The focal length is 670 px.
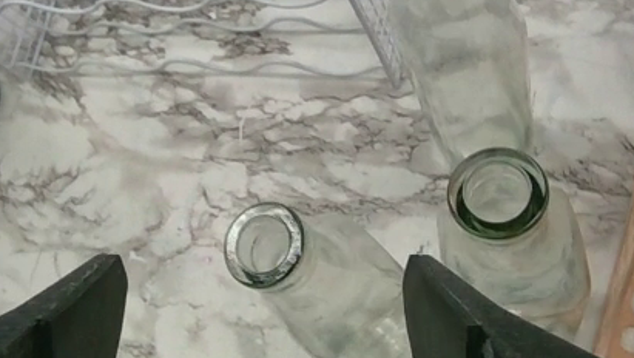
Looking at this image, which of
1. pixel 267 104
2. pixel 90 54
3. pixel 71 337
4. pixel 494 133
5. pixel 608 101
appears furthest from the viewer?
pixel 90 54

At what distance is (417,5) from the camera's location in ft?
0.925

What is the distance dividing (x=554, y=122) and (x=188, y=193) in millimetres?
282

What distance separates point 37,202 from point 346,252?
0.434 metres

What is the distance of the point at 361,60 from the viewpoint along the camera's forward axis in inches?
20.90

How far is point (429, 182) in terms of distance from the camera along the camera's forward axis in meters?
0.481

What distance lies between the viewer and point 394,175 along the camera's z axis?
0.491 meters

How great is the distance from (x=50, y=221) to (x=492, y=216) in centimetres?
47.2

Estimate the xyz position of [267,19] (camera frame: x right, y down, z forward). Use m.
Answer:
(-0.043, -0.137, 0.573)

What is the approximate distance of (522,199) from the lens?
0.201m

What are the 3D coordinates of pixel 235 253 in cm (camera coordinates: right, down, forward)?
(-2.7, 2.5, 22.0)

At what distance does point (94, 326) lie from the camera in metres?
0.124

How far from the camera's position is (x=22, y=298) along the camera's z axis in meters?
0.559

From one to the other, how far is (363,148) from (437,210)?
0.074m

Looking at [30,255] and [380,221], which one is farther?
[30,255]

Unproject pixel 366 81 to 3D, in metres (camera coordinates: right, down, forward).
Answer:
(0.038, -0.076, 0.524)

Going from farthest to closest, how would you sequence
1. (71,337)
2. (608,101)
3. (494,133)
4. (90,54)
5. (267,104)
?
(90,54) → (267,104) → (608,101) → (494,133) → (71,337)

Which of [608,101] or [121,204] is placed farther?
[121,204]

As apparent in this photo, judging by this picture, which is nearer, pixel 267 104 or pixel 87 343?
pixel 87 343

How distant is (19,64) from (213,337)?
353 millimetres

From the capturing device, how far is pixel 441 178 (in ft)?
1.572

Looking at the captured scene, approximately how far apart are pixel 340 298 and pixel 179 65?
39.7cm

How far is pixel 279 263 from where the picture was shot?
0.214 meters
